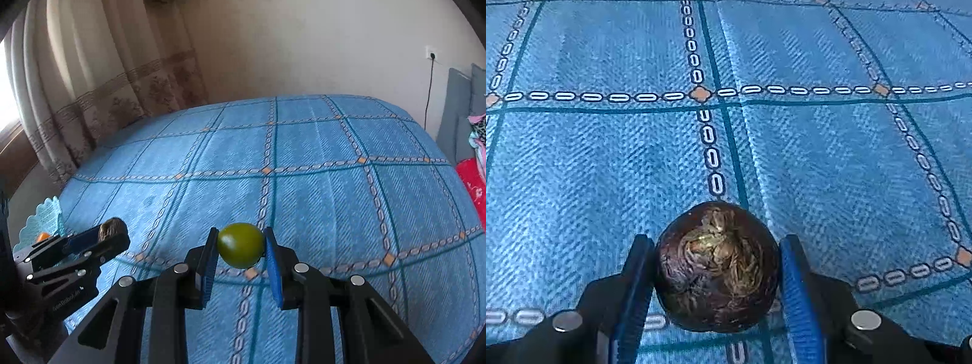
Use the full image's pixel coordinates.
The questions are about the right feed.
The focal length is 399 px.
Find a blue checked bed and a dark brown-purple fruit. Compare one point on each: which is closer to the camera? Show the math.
Blue checked bed: at (602, 138), depth ≈ 19.9 cm
Dark brown-purple fruit: at (717, 267), depth ≈ 10.5 cm
Comparison: 10.5 < 19.9
Answer: dark brown-purple fruit
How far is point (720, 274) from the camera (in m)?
0.105
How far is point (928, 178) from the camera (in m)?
0.205
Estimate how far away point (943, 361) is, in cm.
6.8
